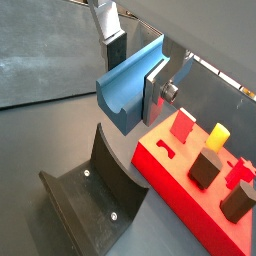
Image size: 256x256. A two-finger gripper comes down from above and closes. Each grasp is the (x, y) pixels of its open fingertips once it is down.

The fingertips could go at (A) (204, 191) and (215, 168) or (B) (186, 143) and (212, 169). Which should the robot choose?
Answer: A

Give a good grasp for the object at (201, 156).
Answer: [[189, 156], [218, 186]]

